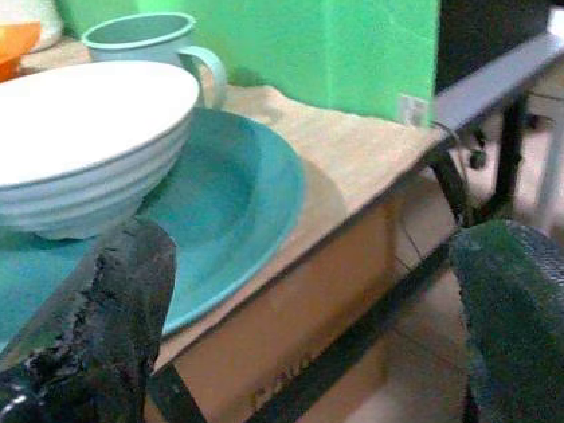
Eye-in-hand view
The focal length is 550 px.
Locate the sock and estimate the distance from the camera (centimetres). Not visible.
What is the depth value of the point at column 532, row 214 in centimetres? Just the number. 80.7
